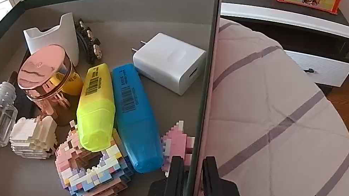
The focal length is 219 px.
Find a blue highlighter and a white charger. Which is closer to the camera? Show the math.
Blue highlighter: at (136, 118), depth ≈ 13.5 cm
White charger: at (170, 63), depth ≈ 16.7 cm
Comparison: 13.5 < 16.7
Closer: blue highlighter
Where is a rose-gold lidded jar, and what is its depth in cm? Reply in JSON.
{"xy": [44, 76], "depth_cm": 12.6}
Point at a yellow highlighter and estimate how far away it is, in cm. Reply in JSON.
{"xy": [96, 108], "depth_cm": 12.4}
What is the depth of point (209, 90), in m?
0.121
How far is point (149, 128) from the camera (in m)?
0.130
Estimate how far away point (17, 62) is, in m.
0.212
